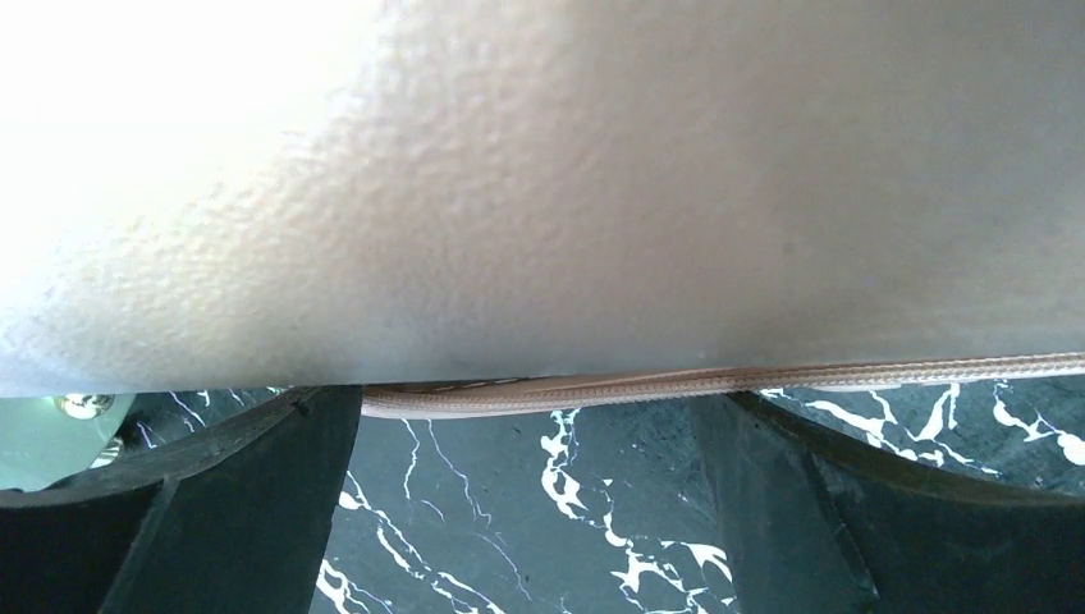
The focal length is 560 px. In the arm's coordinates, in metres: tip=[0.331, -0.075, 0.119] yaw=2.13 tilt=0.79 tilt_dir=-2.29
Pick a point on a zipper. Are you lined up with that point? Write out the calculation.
Zipper: at (724, 383)
Where the gripper would land if lowered vertically: (588, 324)
Offset right in the image ≈ 0.050 m
Offset up in the image ≈ 0.005 m (measured parallel to the ground, though from here the point appears below the landing spot)
Image right, in the arm's axes = (cos(yaw), sin(yaw)) = (cos(2.13), sin(2.13)) = (-0.531, 0.848)
Image up, in the arm's axes = (-sin(yaw), cos(yaw)) = (-0.848, -0.531)
Move = offset right × image right + offset up × image up = 0.050 × (-0.531, 0.848) + 0.005 × (-0.848, -0.531) = (-0.031, 0.040) m
Goal = tip + move = (0.331, -0.075) + (-0.031, 0.040) = (0.300, -0.035) m
Distance to move = √((-0.031)² + 0.040²) = 0.051 m
Lined up (within 0.02 m)? 0.051 ≥ 0.02, so no
